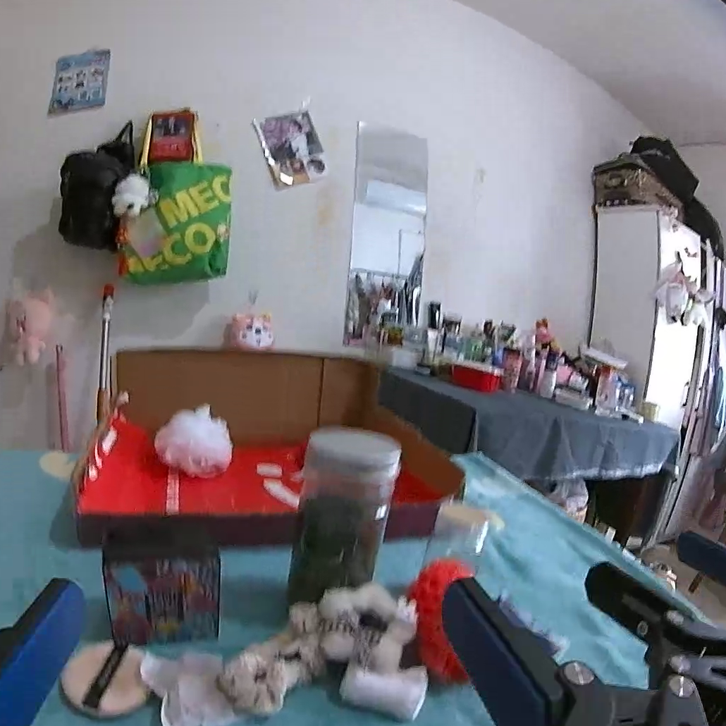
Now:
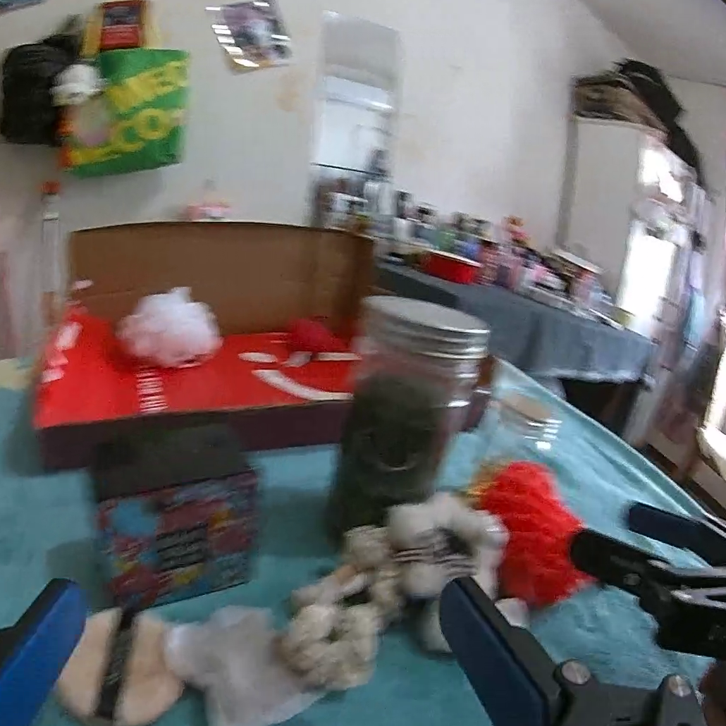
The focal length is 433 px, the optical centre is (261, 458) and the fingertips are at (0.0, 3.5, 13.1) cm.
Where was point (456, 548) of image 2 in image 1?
[372, 626]
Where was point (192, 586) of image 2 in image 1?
[171, 633]
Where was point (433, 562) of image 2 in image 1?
[348, 634]
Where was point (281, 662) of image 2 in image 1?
[221, 690]
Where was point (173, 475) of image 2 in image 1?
[158, 550]
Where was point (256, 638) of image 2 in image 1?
[209, 673]
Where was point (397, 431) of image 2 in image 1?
[330, 536]
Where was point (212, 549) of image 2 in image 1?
[187, 608]
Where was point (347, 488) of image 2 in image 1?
[296, 575]
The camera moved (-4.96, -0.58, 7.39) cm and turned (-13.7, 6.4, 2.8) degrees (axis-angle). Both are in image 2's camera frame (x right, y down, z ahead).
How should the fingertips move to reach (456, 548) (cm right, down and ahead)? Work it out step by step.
Same point in image 1: (372, 626)
Lens distortion: large, but it mostly cancels out here
Without the rotation = (372, 626) rotated by (13.7, -6.4, -2.8) degrees = (322, 509)
Disparity in x = 322 − 456 = -134 px
Pixels from centre = 322 − 261 = 61 px
Depth = (focal length × move right − pixels from centre × move ahead) ÷ disparity = (433 × (-4.96) − 61 × 7.39) ÷ (-134) = (-2147.68 − 450.79) ÷ (-134) = -2598.47 ÷ (-134) = 19.4 cm
Right of the camera ≈ 9.6 cm
Down from the camera ≈ 4.4 cm
Offset = (right, down, depth) − fingertips = (9.6, 4.4, 19.4) − (0.0, 3.5, 13.1) = (9.6, 0.9, 6.3) cm
Between the fingers? no
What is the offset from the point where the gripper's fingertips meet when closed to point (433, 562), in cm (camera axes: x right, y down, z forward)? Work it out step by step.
Same point in image 1: (348, 634)
Lens distortion: large, but it mostly cancels out here
Without the rotation = (348, 634) rotated by (13.7, -6.4, -2.8) degrees = (300, 517)
Disparity in x = 300 − 433 = -133 px
Pixels from centre = 300 − 261 = 39 px
Depth = (focal length × move right − pixels from centre × move ahead) ÷ disparity = (433 × (-4.96) − 39 × 7.39) ÷ (-133) = (-2147.68 − 288.21) ÷ (-133) = -2435.89 ÷ (-133) = 18.3 cm
Right of the camera ≈ 7.9 cm
Down from the camera ≈ 4.8 cm
Offset = (right, down, depth) − fingertips = (7.9, 4.8, 18.3) − (0.0, 3.5, 13.1) = (7.9, 1.3, 5.2) cm
Between the fingers? no
